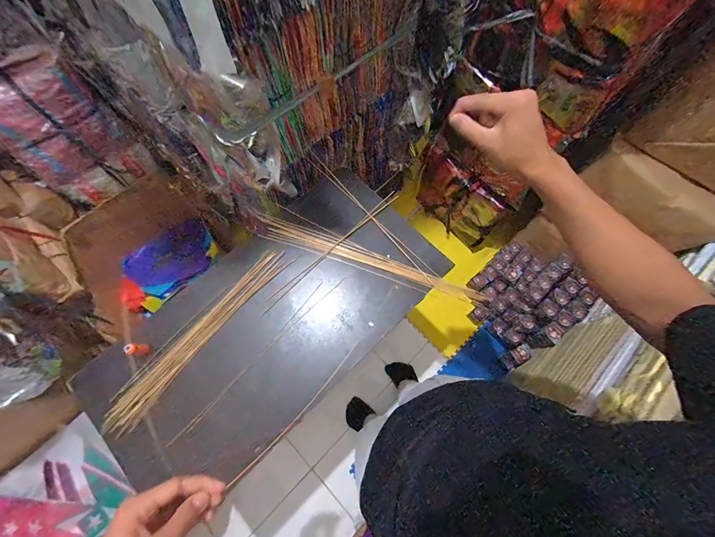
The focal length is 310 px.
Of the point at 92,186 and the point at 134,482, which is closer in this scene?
the point at 134,482

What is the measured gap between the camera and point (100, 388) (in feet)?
3.356

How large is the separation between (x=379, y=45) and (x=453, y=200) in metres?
0.730

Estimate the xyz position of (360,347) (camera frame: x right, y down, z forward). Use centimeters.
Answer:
(0.7, 17.6, 69.2)

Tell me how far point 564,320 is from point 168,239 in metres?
1.601

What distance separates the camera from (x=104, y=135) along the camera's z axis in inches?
47.89

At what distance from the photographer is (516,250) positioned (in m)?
1.440

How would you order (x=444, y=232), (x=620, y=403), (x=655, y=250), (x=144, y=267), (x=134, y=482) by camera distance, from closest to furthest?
1. (x=655, y=250)
2. (x=134, y=482)
3. (x=620, y=403)
4. (x=144, y=267)
5. (x=444, y=232)

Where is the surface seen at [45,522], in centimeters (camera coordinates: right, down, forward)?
(-77.8, 63.3, 77.7)

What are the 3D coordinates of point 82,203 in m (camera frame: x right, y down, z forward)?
(-1.182, -0.278, 1.342)

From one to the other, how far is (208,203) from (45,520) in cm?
105.0

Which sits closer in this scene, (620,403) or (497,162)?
(497,162)

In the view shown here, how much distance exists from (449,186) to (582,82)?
0.632 m

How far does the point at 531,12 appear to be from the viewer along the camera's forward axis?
68.2 centimetres

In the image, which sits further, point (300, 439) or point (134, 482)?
point (300, 439)

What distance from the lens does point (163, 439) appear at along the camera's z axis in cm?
65.1

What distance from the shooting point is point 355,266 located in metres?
0.751

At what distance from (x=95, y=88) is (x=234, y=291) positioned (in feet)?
3.461

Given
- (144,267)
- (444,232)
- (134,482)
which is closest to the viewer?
(134,482)

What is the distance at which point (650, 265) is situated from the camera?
1.182ft

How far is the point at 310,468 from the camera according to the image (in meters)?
1.263

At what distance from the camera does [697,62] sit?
698 mm

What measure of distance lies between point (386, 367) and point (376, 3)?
1255 mm
